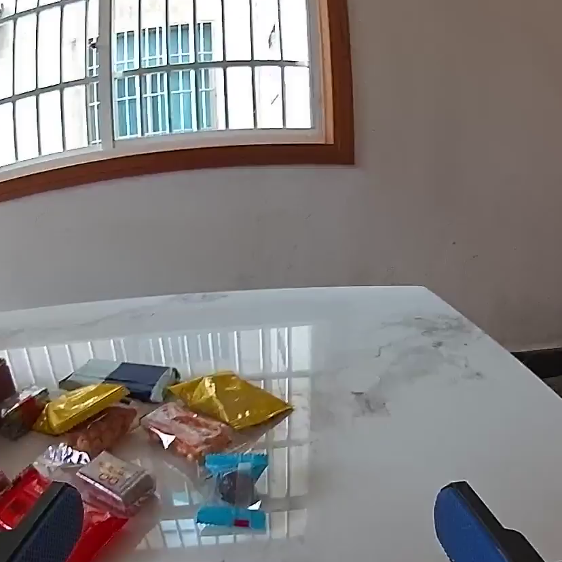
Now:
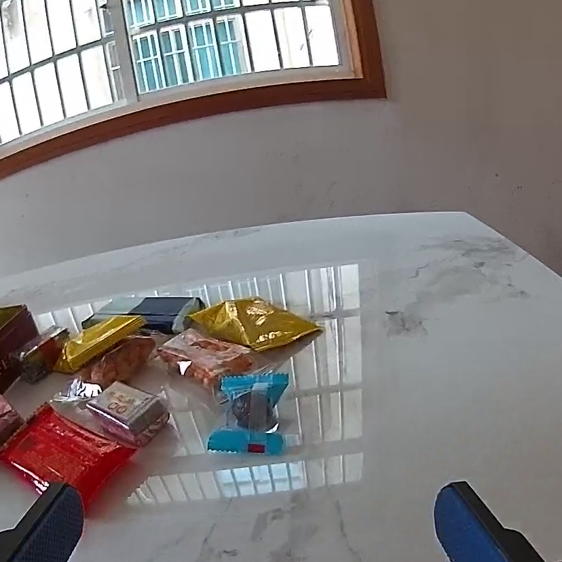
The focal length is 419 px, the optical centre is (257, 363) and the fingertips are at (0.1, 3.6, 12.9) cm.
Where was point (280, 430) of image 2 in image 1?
[263, 507]
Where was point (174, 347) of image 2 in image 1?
[157, 420]
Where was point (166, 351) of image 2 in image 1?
[149, 423]
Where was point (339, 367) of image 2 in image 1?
[311, 446]
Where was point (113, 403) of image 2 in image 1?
[104, 474]
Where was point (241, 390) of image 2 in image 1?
[226, 469]
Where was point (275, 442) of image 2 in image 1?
[258, 518]
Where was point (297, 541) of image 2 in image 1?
out of view
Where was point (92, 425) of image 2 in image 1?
[81, 492]
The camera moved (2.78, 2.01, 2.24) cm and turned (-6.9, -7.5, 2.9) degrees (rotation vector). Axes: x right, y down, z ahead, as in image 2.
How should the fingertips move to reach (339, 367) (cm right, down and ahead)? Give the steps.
In image 1: (311, 446)
Lens distortion: small
Corrected for the turn = (311, 446) rotated by (6.9, 7.5, -2.9) degrees = (370, 392)
Shift in x = 370 - 339 = 31 px
Pixels from centre = 370 - 257 = 113 px
Depth = (focal length * move right - pixels from centre * move ahead) / shift = (419 * 2.78 - 113 * 2.24) / 31 = (1164.82 - 253.12) / 31 = 911.7 / 31 = 29.4 cm
Right of the camera = (x - centre x) * depth / focal length = (339 - 257) * 29.4 / 419 = 5.8 cm
Down from the camera = (y - centre y) * depth / focal length = (367 - 363) * 29.4 / 419 = 0.3 cm
From the fingertips = (right, down, depth) - fingertips = (5.8, 0.3, 29.4) - (0.1, 3.6, 12.9) = (5.7, -3.3, 16.5) cm
Between the fingers? no
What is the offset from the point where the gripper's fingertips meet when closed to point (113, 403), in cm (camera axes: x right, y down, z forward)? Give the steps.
In image 1: (104, 474)
Lens distortion: too large to triangulate
Estimated depth: about 25.7 cm
Right of the camera: about -9.3 cm
Down from the camera: about 2.5 cm
From the fingertips = (right, down, depth) - fingertips = (-9.3, 2.5, 25.7) - (0.1, 3.6, 12.9) = (-9.4, -1.1, 12.8) cm
Between the fingers? no
